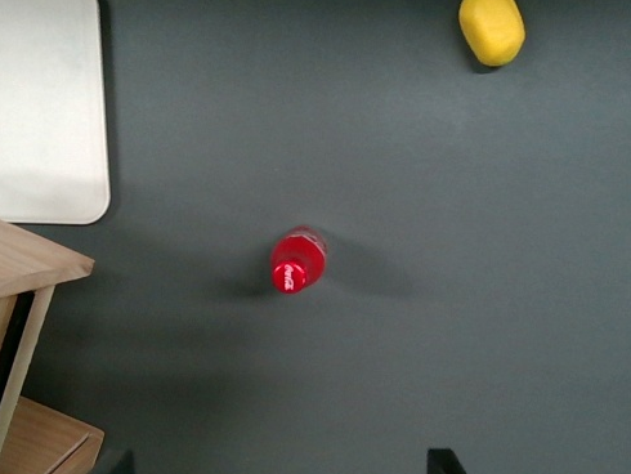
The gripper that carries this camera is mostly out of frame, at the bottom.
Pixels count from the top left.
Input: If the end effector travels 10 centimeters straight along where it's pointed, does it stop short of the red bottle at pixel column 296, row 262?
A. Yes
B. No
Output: A.
